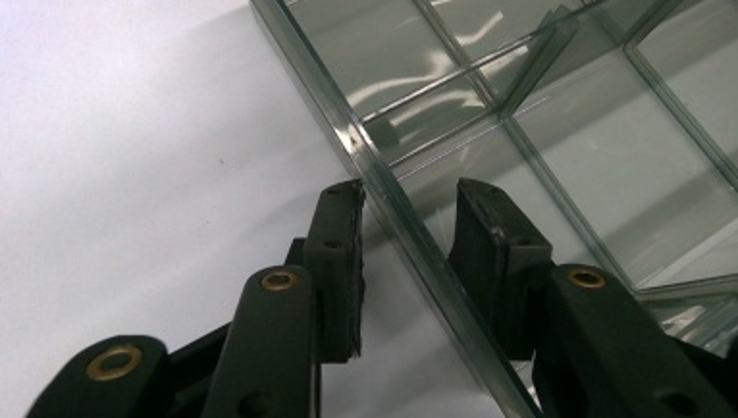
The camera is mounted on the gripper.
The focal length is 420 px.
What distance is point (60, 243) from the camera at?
Measured from the camera, point (60, 243) is 11.0 centimetres away.
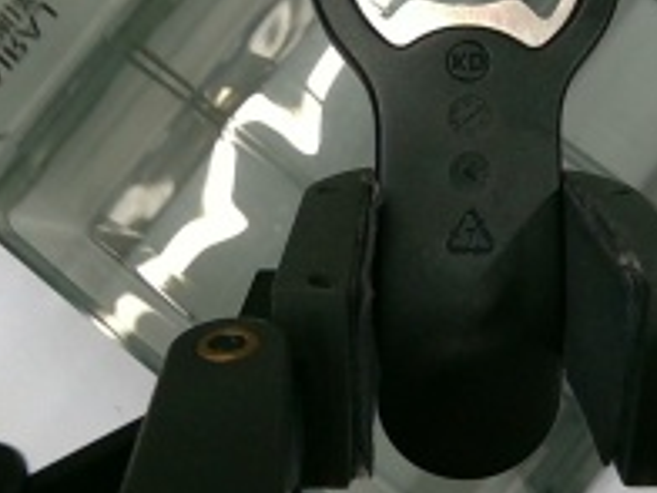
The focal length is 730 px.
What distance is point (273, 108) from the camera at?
Measured from the camera, point (273, 108) is 19.7 centimetres away.
